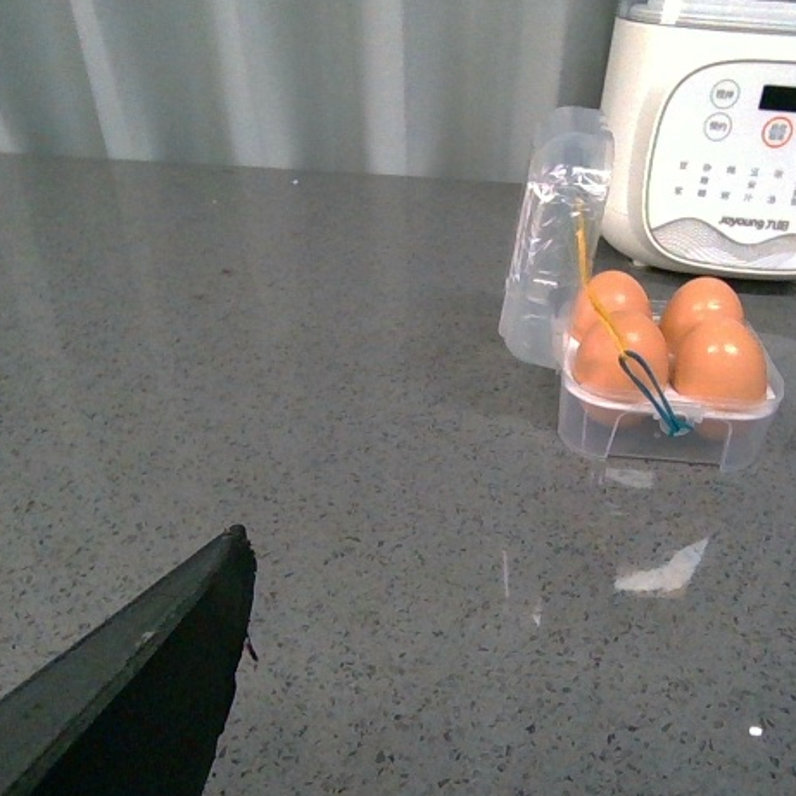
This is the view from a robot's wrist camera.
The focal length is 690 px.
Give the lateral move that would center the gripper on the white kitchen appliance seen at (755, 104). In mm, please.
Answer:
168 millimeters to the right.
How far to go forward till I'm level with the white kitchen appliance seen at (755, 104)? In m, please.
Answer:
0.385 meters.
